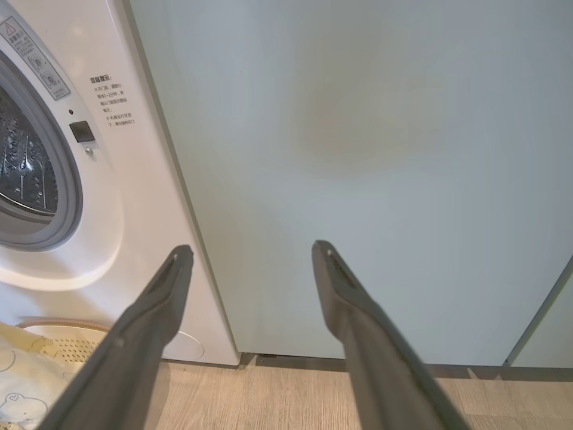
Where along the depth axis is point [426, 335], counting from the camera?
443 millimetres
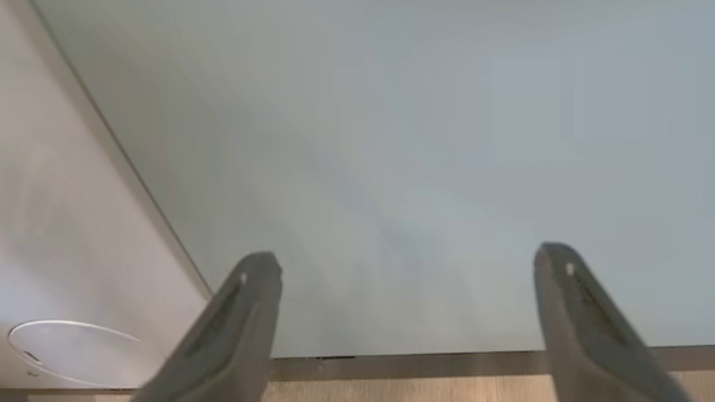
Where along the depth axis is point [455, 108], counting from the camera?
256 millimetres
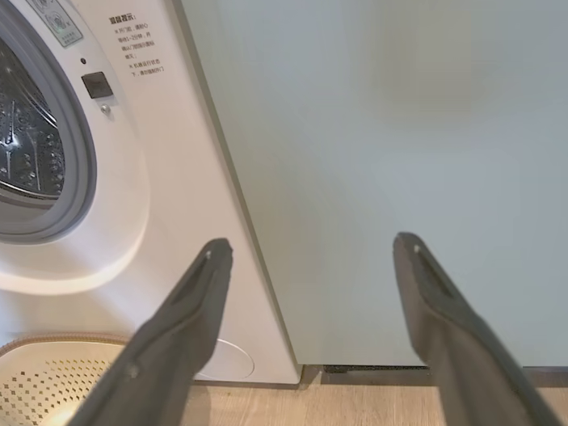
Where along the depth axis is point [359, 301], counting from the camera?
452 millimetres
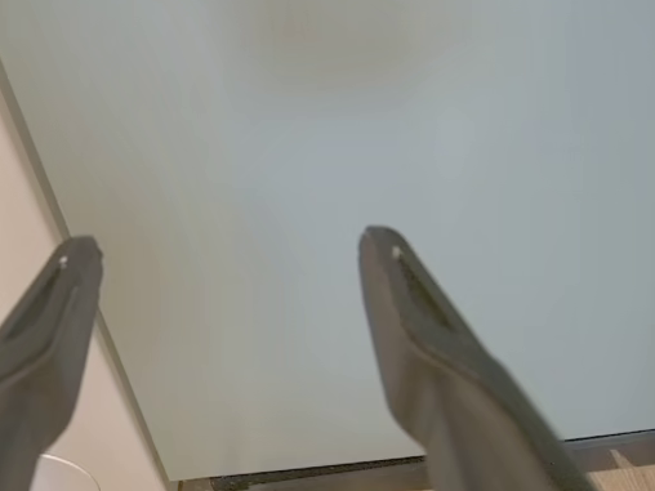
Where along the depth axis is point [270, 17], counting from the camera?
324 millimetres
